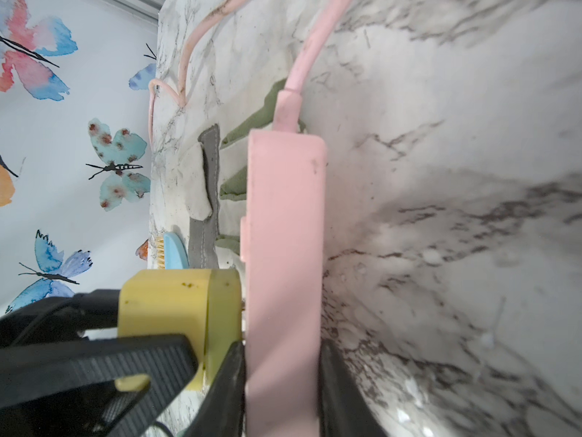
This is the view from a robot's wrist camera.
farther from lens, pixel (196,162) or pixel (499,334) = pixel (196,162)
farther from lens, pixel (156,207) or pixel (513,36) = pixel (156,207)
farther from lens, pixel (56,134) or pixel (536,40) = pixel (56,134)
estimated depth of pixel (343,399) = 6.8 centimeters
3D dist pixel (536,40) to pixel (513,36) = 0.6 centimeters
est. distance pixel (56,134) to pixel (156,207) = 20.3 centimeters
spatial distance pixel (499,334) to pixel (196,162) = 22.9 centimeters
